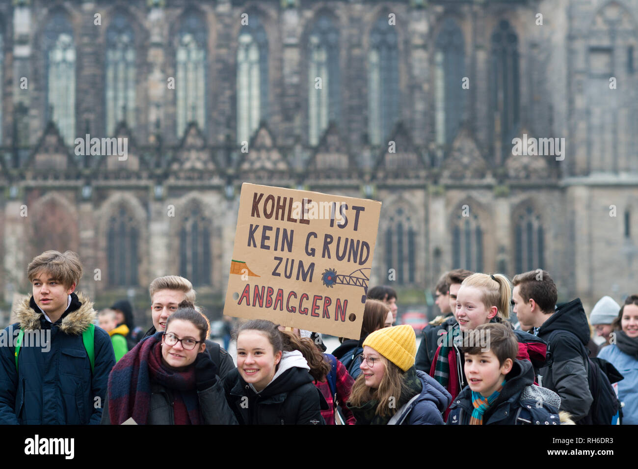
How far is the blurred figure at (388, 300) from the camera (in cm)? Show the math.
Edge pixels: (368, 290), (396, 317)
Physical size: about 34.0 cm
Size in pixels = sqrt((396 - 368)^2 + (317 - 290)^2) = 39 px
Focal length: about 780 px
Depth = focal length * physical size / size in pixels = 780 * 34.0 / 39 = 680.0 cm
